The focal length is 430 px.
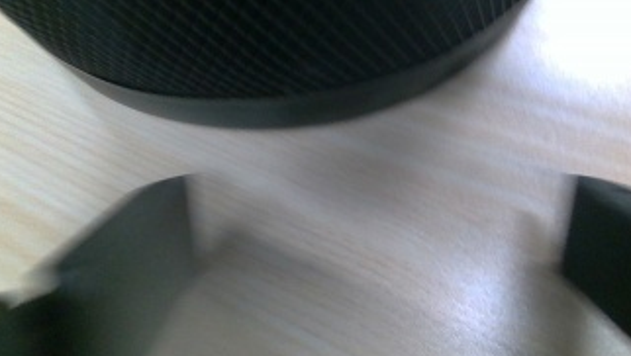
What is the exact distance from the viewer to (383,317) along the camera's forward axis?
0.377 feet

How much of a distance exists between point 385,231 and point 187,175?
0.210 ft

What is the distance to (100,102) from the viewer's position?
150 millimetres

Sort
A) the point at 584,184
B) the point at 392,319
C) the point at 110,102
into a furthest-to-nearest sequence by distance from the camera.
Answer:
the point at 110,102 > the point at 392,319 > the point at 584,184

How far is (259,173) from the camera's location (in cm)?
13.5

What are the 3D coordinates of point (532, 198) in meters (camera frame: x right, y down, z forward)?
(0.065, 0.006, 0.124)

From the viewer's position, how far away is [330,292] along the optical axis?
0.390 ft

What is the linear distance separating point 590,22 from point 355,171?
9.6cm

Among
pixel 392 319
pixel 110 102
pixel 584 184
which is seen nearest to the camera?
pixel 584 184

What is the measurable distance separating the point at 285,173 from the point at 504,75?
0.259 feet

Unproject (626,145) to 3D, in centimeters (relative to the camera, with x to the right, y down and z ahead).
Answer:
(9.4, -1.0, 12.3)

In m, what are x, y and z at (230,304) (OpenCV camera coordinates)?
(-0.023, 0.035, 0.120)

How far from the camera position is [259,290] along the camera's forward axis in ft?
0.396

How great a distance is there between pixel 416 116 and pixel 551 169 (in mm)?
44

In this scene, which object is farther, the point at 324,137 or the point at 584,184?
the point at 324,137

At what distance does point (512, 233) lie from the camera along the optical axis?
121mm

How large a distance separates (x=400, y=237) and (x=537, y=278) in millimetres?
39

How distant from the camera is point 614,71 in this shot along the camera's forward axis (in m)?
0.132

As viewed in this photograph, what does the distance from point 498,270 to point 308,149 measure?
6.7cm

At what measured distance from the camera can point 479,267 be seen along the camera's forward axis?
4.66 inches

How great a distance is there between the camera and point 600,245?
7.7 centimetres

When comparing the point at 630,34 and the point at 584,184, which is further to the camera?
the point at 630,34

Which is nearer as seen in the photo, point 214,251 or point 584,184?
point 584,184
